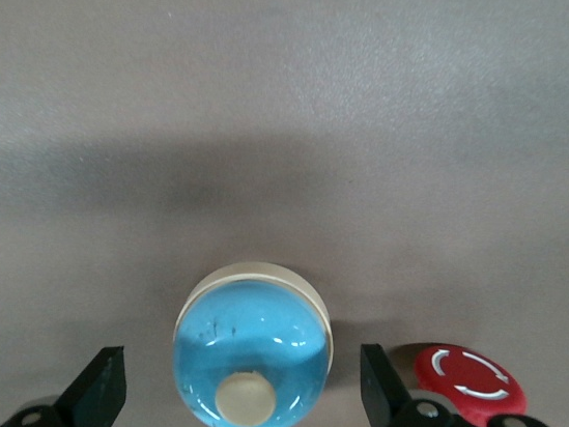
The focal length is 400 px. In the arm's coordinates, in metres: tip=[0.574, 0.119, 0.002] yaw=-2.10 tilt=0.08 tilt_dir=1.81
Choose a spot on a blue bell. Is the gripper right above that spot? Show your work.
Blue bell: at (252, 362)
Going straight down, the gripper lands at: (242, 352)
Gap right in the image ≈ 0.007 m
Gap up in the image ≈ 0.014 m, ignoring height (the point only appears below the landing spot because of the viewpoint)
Image right, in the arm's axes = (cos(yaw), sin(yaw)) = (cos(-2.10), sin(-2.10)) = (-0.505, -0.863)
Image up, in the arm's axes = (-sin(yaw), cos(yaw)) = (0.863, -0.505)
Move = gap right · image right + gap up · image up = 0.007 · (-0.505, -0.863) + 0.014 · (0.863, -0.505) = (0.009, -0.013) m
Goal = tip + move = (0.574, 0.119) + (0.009, -0.013) = (0.583, 0.106) m
Length of the move = √(0.009² + (-0.013)²) = 0.016 m
Lined up (within 0.02 m)? 0.016 < 0.02, so yes
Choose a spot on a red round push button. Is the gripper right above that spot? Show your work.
Red round push button: at (468, 377)
Going straight down, the gripper lands at: (242, 352)
Gap right in the image ≈ 0.087 m
Gap up in the image ≈ -0.001 m
Image right, in the arm's axes = (cos(yaw), sin(yaw)) = (cos(-2.10), sin(-2.10)) = (-0.505, -0.863)
Image up, in the arm's axes = (-sin(yaw), cos(yaw)) = (0.863, -0.505)
Move = gap right · image right + gap up · image up = 0.087 · (-0.505, -0.863) + (-0.001) · (0.863, -0.505) = (-0.045, -0.075) m
Goal = tip + move = (0.574, 0.119) + (-0.045, -0.075) = (0.529, 0.044) m
Length of the move = √((-0.045)² + (-0.075)²) = 0.087 m
Lined up (within 0.02 m)? 0.087 ≥ 0.02, so no
